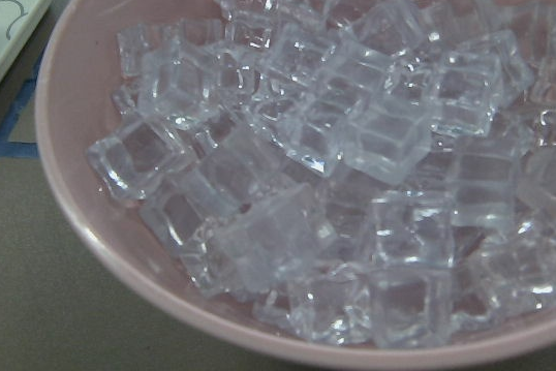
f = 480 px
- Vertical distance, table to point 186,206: 6 centimeters
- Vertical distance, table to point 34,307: 0 centimeters
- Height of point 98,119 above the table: 7 centimeters
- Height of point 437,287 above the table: 6 centimeters
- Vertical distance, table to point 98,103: 7 centimeters
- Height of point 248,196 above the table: 6 centimeters
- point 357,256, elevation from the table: 6 centimeters
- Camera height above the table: 20 centimeters
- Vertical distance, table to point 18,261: 0 centimeters
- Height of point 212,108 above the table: 6 centimeters
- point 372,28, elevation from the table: 5 centimeters
